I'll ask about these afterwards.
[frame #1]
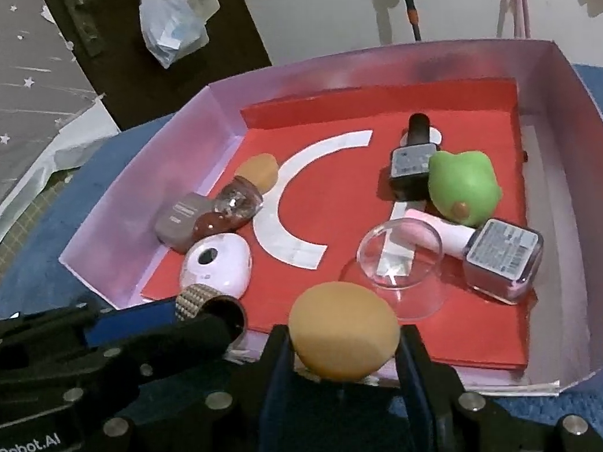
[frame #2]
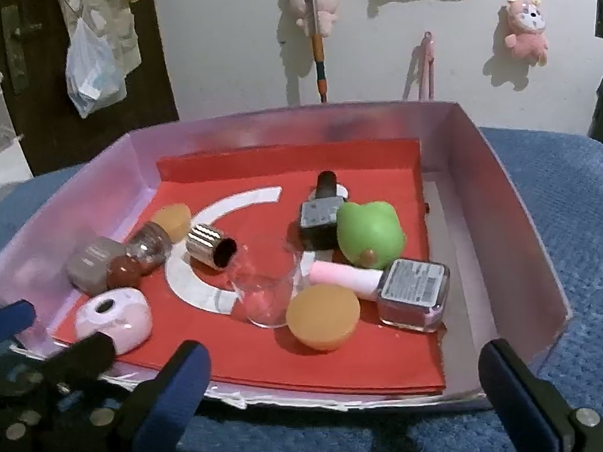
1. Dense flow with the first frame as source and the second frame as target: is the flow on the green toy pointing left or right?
left
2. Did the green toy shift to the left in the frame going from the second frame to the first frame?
no
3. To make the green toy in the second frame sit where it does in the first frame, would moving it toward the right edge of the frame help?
yes
